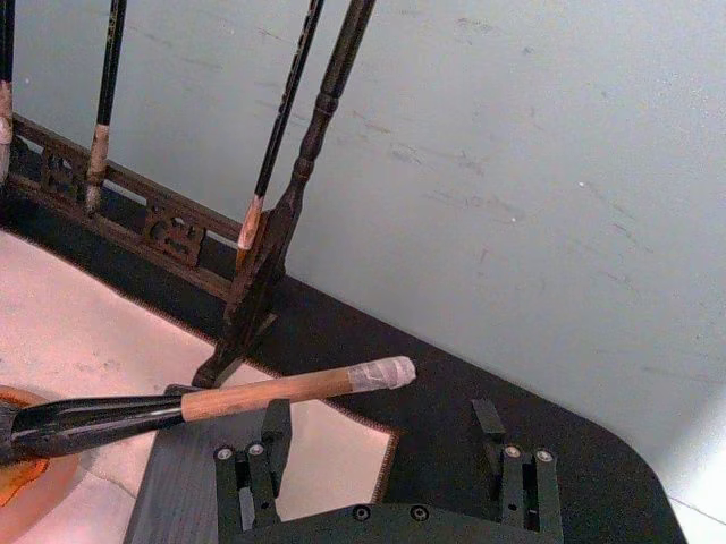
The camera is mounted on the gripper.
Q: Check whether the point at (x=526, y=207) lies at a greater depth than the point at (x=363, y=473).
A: yes
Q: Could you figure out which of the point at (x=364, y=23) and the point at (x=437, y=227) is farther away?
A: the point at (x=437, y=227)
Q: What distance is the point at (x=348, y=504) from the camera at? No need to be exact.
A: about 273 millimeters
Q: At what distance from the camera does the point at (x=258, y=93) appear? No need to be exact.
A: about 437 millimeters
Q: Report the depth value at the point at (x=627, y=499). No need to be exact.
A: about 364 millimeters
